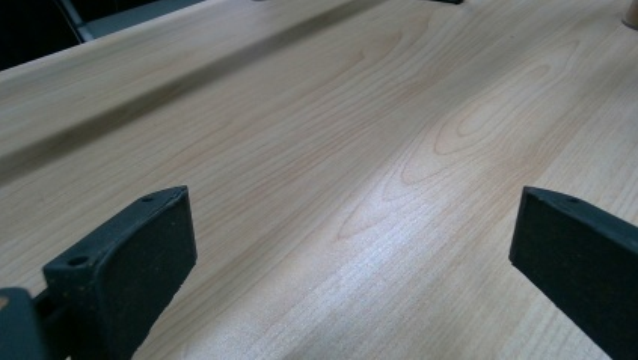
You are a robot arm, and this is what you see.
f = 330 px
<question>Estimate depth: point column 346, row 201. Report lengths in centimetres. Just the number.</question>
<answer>16.4</answer>
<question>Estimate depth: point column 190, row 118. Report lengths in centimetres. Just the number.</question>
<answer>24.4</answer>
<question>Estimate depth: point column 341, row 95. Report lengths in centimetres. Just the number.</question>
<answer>23.8</answer>
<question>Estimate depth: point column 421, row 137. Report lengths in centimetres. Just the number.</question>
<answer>19.1</answer>
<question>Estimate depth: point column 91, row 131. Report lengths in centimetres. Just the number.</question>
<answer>25.0</answer>
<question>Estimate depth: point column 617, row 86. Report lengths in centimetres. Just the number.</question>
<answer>20.2</answer>
